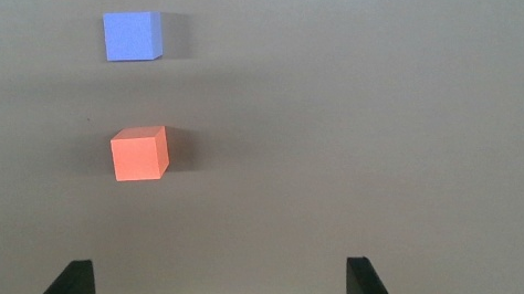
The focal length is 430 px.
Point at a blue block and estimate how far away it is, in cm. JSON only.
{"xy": [132, 33], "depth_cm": 54.1}
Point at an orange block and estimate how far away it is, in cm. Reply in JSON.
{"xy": [139, 149], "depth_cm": 58.0}
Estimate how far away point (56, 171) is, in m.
0.658
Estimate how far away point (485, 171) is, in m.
0.637
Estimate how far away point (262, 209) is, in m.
0.663
